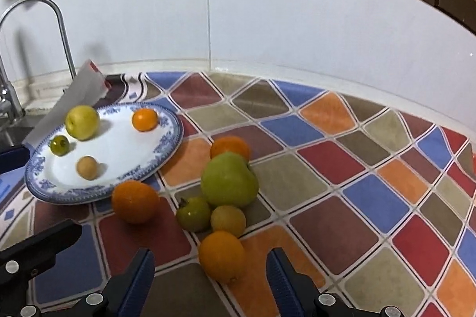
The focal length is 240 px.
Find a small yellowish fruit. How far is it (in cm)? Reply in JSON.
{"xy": [228, 220], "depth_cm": 17.9}
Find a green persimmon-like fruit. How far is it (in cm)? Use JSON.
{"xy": [192, 213], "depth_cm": 18.5}
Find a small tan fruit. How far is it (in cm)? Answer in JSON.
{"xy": [88, 167], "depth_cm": 23.5}
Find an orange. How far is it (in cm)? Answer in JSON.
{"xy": [221, 255], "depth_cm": 15.5}
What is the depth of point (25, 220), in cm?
20.6
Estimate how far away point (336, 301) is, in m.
0.071
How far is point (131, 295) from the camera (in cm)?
8.3
